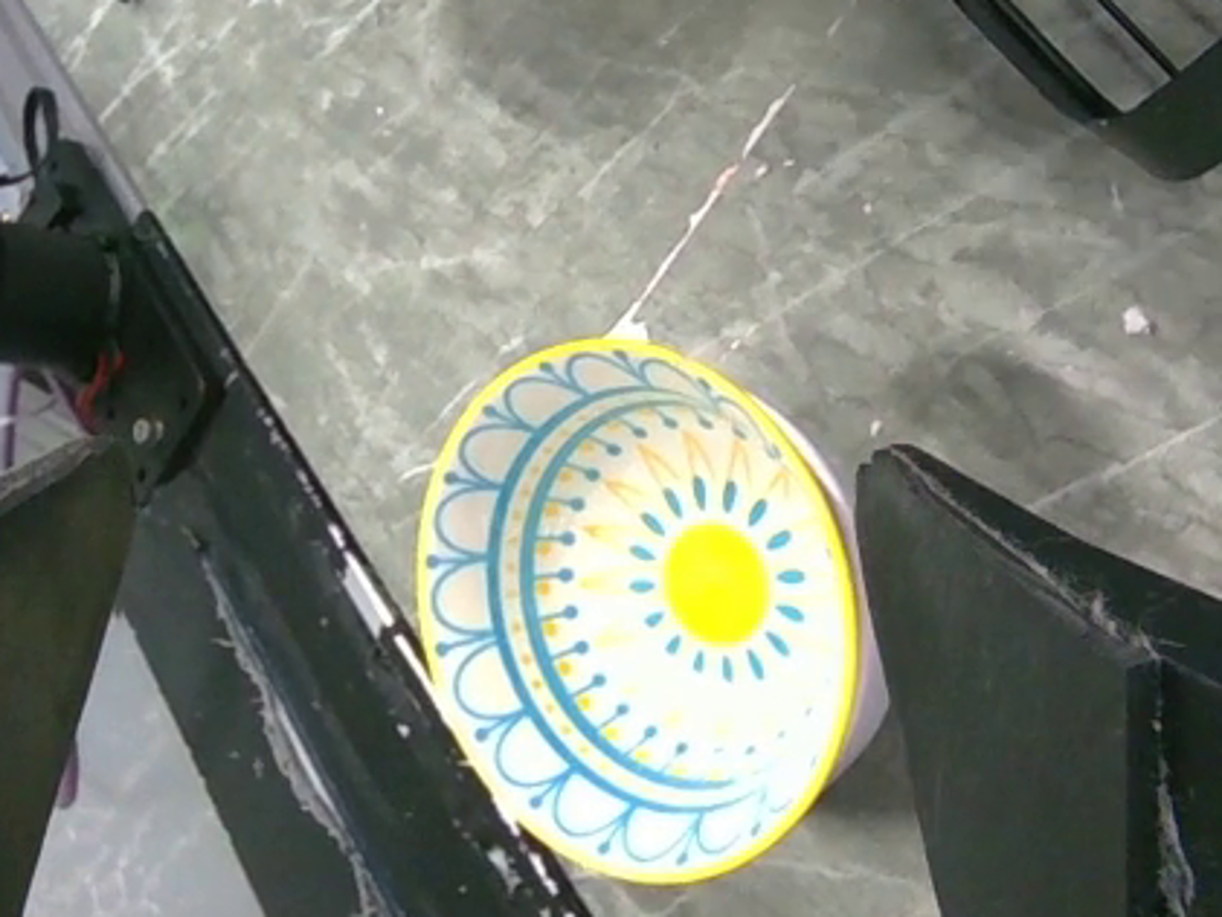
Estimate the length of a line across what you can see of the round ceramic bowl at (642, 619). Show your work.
Actual size ≈ 12.0 cm
Edge pixels: (574, 342), (703, 879)
Apparent size = √((703 - 574)² + (879 - 342)²) = 552 px
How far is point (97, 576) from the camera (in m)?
0.140
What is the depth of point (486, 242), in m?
0.432
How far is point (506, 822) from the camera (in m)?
0.385
